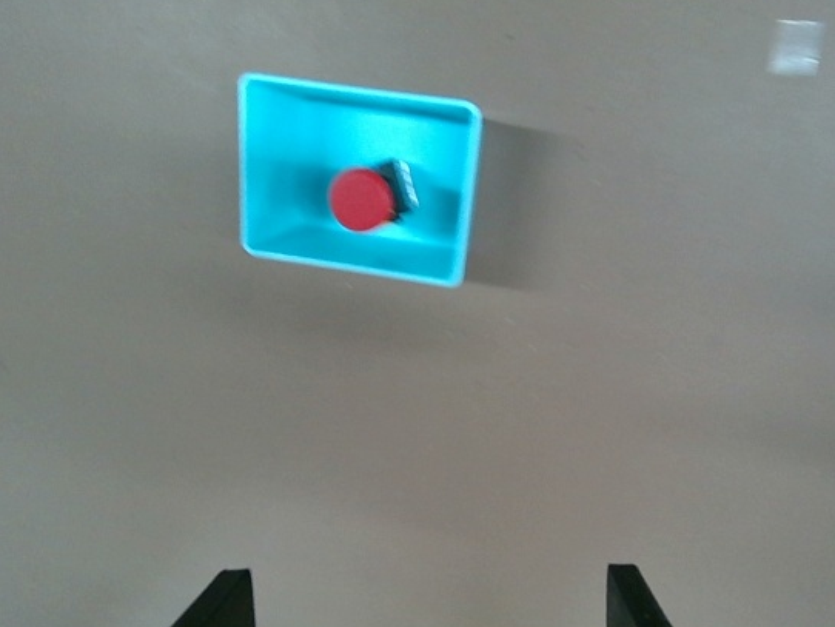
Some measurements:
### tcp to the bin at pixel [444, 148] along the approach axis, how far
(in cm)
25.9 centimeters

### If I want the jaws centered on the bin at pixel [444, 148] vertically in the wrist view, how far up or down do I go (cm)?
18.1 centimeters up

